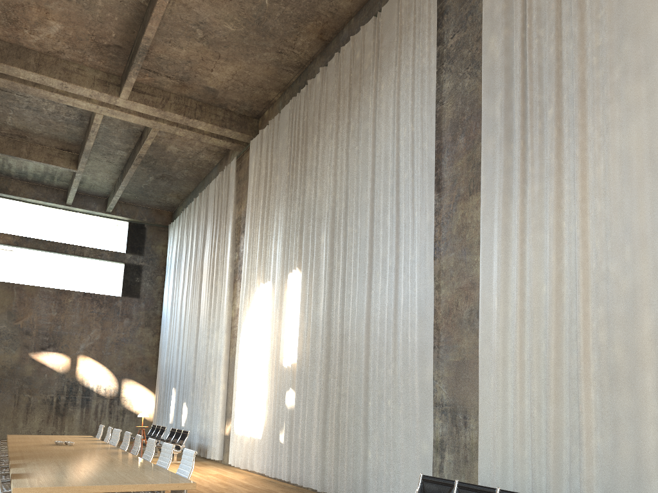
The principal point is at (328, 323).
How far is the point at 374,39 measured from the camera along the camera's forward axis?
10209 mm

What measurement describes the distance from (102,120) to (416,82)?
1070 centimetres

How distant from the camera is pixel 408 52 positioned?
918 centimetres

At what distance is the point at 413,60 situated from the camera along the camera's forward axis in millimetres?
9025

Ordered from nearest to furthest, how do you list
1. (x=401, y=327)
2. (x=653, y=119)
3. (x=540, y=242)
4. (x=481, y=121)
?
(x=653, y=119) < (x=540, y=242) < (x=481, y=121) < (x=401, y=327)

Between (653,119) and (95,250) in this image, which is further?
(95,250)

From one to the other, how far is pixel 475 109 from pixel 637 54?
98.2 inches

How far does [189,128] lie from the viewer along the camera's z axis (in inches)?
600

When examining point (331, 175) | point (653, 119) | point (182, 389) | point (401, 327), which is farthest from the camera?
point (182, 389)

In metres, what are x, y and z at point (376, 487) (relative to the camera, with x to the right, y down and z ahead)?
(0.73, 2.50, 8.57)

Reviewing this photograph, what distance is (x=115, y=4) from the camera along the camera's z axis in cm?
1129

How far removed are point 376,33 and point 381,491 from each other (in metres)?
7.88

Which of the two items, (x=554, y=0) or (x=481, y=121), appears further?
(x=481, y=121)

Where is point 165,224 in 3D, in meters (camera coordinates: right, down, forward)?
(-6.73, -4.05, 23.24)

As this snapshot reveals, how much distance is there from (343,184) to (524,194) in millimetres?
4532

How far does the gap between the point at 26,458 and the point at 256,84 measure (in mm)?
10312

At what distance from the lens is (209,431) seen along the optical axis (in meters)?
15.6

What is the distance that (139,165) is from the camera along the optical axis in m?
18.9

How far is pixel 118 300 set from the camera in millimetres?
22284

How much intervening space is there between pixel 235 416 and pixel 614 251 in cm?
1033

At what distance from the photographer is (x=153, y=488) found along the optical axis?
5.39m

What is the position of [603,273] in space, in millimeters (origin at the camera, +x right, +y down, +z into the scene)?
(2763, -501, 5693)

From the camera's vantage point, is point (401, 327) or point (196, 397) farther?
point (196, 397)
